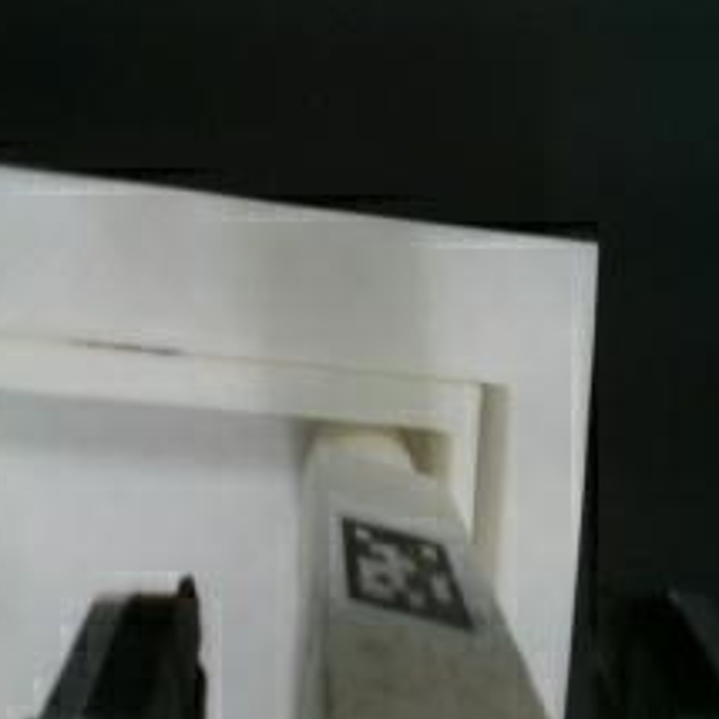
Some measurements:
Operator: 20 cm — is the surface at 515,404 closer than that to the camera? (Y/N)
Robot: Y
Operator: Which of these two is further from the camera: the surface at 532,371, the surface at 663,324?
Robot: the surface at 663,324
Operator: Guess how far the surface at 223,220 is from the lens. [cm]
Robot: 11.5 cm
